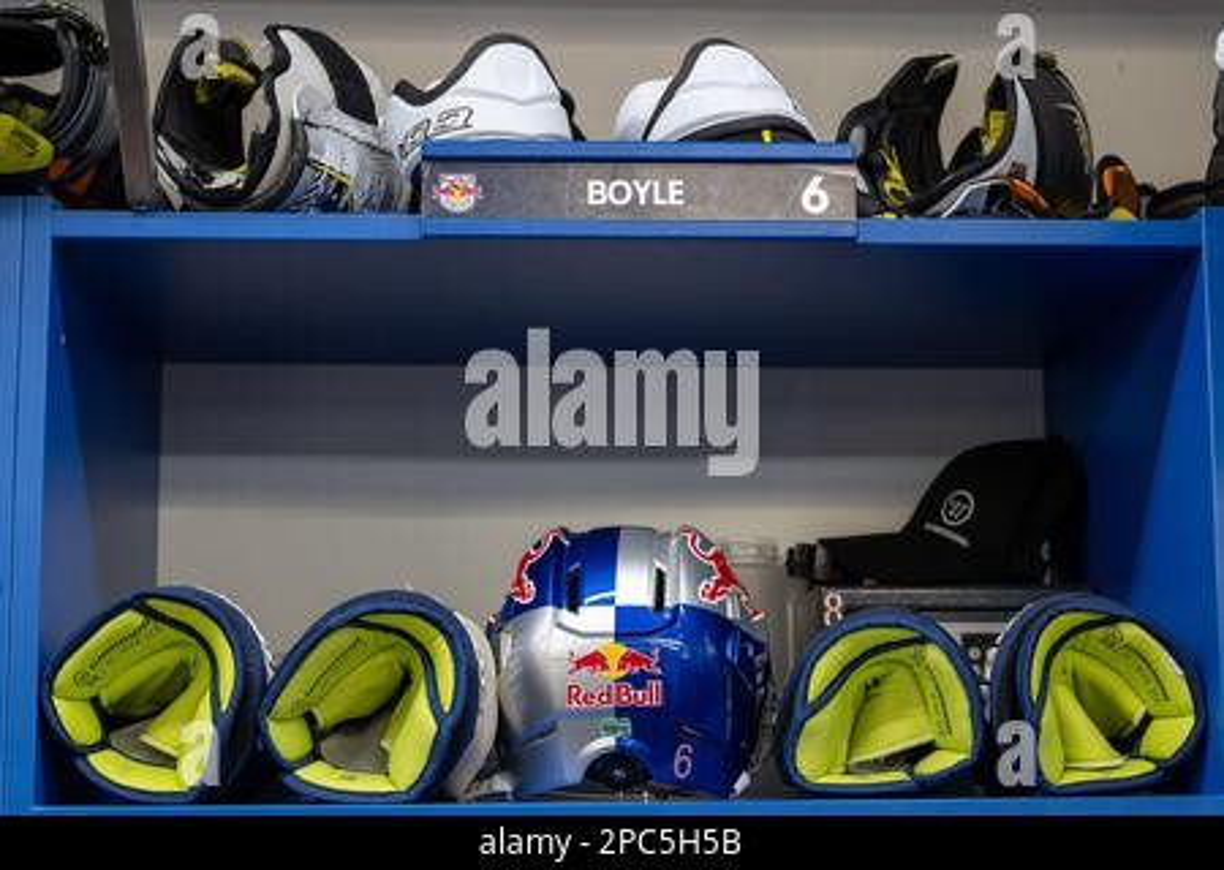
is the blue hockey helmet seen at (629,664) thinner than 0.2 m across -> No.
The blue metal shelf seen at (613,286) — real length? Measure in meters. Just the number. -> 0.94
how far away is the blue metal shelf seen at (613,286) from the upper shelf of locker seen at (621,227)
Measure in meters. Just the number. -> 0.17
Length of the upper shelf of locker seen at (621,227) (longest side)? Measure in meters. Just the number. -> 0.90
